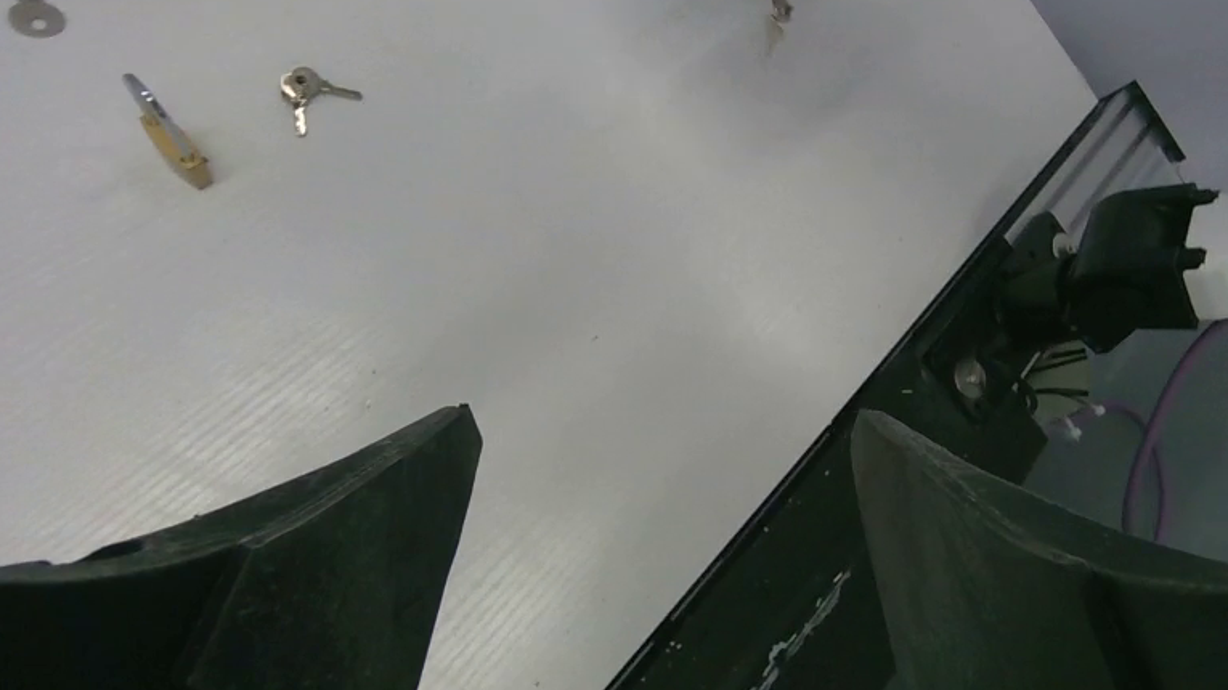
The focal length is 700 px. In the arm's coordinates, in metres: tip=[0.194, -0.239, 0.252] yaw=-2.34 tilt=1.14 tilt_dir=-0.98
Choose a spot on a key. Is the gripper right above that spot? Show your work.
Key: pixel (34, 15)
Going straight down, the gripper lands at: (495, 458)
Offset right in the image ~ -0.220 m
Offset up in the image ~ 0.197 m
Image right, in the arm's axes = (cos(yaw), sin(yaw)) = (cos(-2.34), sin(-2.34)) = (-0.696, -0.718)
Image up, in the arm's axes = (-sin(yaw), cos(yaw)) = (0.718, -0.696)
Move = offset right * image right + offset up * image up = -0.220 * (-0.696, -0.718) + 0.197 * (0.718, -0.696) = (0.295, 0.021) m
New position = tip + move = (0.194, -0.239) + (0.295, 0.021) = (0.489, -0.218) m
Length of the move = sqrt(0.295**2 + 0.021**2) = 0.296 m
Lined up (within 0.02 m)? 0.296 >= 0.02, so no
